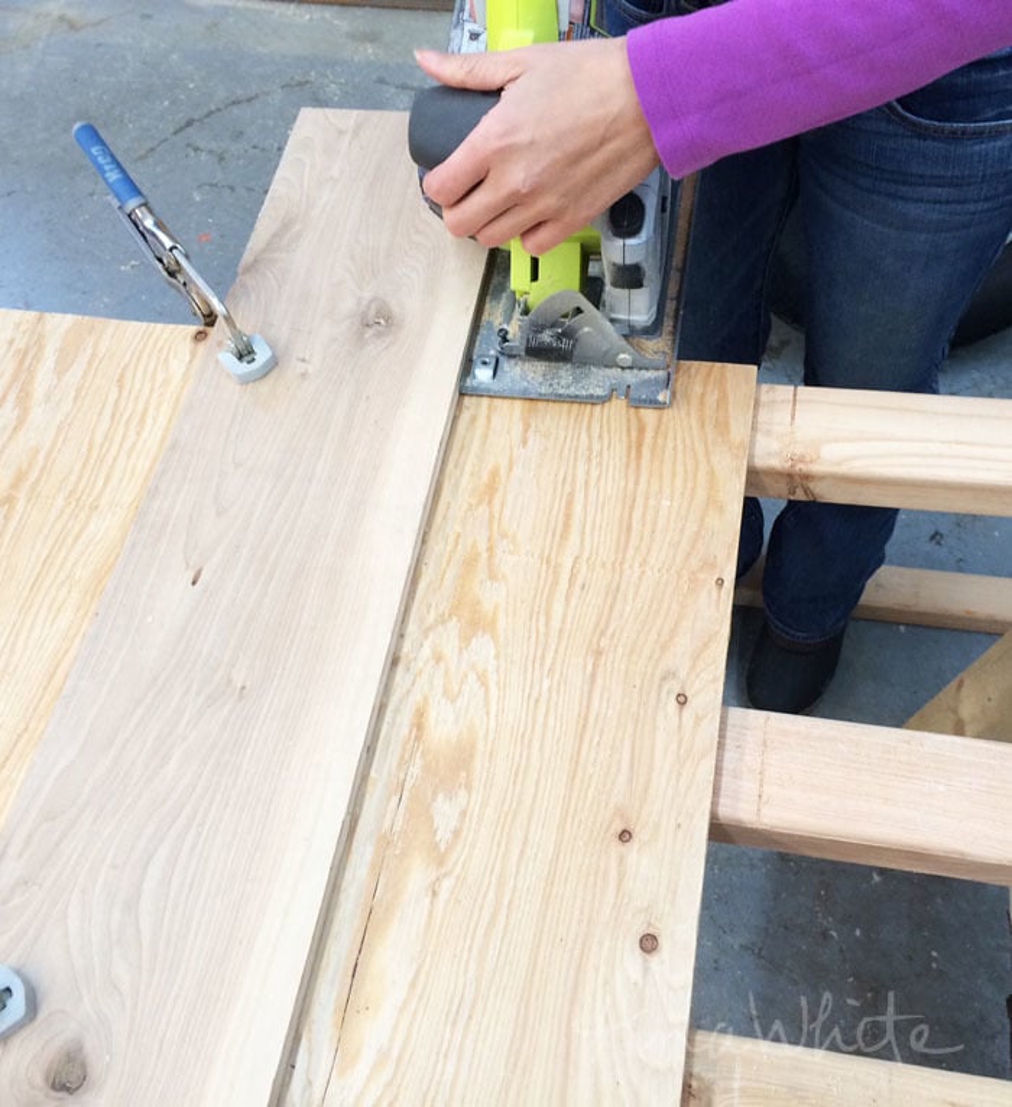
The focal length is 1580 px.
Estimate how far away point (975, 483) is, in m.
0.996
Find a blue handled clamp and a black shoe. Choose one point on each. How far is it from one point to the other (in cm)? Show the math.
Blue handled clamp: pixel (172, 259), depth: about 102.6 cm
Black shoe: pixel (790, 671), depth: about 159.1 cm
Gap across the image: about 59.0 cm
Depth gap = 159.1 - 102.6 = 56.5 cm
Total distance = sqrt(gap across the image^2 + depth gap^2) = sqrt(59.0^2 + 56.5^2) = 81.7 cm
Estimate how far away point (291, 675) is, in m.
0.946
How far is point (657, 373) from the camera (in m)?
1.065
